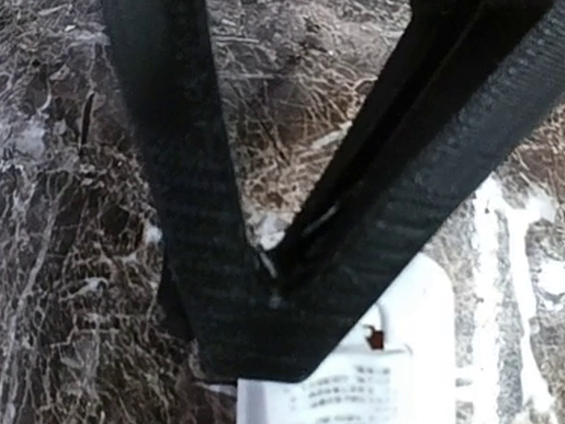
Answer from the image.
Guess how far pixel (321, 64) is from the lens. It's roughly 0.154 metres from the lens.
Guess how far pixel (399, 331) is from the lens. It's roughly 0.108 metres from the lens.
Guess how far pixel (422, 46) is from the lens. It's roughly 0.070 metres from the lens.
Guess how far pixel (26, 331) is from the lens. It's roughly 0.126 metres from the lens.
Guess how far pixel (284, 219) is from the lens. It's roughly 0.137 metres from the lens.
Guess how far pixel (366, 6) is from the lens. It's roughly 0.163 metres from the lens.
